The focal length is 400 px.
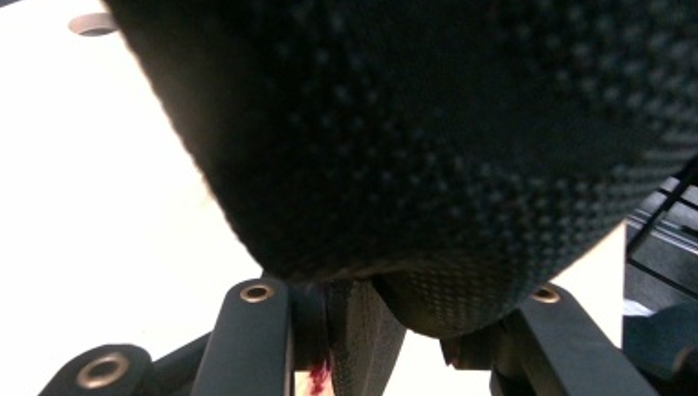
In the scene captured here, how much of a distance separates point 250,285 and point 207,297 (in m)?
0.231

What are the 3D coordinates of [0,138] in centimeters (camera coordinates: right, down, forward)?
(-27.4, -4.7, 30.4)

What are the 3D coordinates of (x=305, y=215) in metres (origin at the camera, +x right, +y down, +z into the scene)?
(-0.005, 0.002, 0.045)

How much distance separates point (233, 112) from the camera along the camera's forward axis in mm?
38

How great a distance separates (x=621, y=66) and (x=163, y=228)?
0.328 metres

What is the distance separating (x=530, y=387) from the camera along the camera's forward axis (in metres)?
0.069

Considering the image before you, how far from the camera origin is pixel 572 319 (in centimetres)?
6.8

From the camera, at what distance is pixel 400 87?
38 millimetres

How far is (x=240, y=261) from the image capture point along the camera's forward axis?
334 millimetres

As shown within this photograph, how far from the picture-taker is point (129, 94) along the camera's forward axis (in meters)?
0.432

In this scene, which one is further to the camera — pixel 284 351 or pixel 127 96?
pixel 127 96

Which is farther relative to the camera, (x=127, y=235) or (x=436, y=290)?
(x=127, y=235)

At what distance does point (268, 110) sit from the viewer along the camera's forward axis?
0.122 feet

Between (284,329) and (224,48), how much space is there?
4.8 centimetres

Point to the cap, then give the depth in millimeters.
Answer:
(425,171), 42 millimeters

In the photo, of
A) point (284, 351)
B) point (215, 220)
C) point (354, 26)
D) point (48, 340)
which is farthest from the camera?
point (215, 220)

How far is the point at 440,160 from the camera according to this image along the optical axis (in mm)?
41

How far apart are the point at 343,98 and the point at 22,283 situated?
10.90 inches
